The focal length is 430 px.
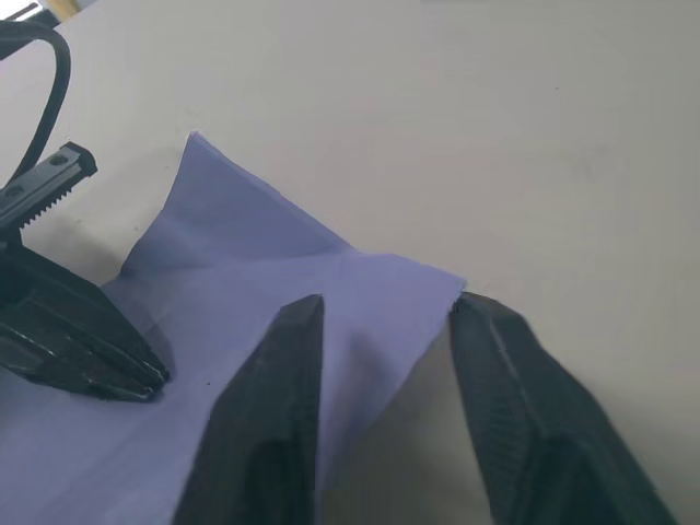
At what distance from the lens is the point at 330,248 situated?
0.149m

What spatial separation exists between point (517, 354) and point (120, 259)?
17.4 cm

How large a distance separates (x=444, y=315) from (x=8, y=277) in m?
0.129

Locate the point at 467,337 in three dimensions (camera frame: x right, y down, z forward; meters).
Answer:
(0.024, 0.016, 0.087)

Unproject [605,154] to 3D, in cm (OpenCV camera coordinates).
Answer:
(8.9, -3.7, 14.8)

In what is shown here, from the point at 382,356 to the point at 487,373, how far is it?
3.2 centimetres

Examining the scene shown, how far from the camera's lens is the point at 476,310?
0.082 m

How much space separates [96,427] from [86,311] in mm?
35

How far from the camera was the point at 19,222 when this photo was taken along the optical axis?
0.439 feet

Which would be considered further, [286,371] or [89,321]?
[89,321]

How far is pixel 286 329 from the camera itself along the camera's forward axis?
0.251 ft

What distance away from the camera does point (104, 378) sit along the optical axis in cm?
12.3

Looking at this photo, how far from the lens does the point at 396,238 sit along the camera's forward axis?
0.487 feet

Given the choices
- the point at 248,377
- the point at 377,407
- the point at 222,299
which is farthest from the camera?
the point at 222,299

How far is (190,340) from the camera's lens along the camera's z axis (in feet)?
0.455

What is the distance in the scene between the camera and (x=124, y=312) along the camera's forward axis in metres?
0.157

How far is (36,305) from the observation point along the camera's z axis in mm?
125

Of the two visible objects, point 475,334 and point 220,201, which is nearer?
point 475,334

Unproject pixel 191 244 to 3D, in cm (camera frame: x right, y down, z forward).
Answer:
(-6.0, -0.6, 16.3)

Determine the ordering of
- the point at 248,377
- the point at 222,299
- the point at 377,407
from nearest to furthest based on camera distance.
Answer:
the point at 248,377 < the point at 377,407 < the point at 222,299

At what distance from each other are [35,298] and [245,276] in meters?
0.063

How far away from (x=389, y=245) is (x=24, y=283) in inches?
4.52
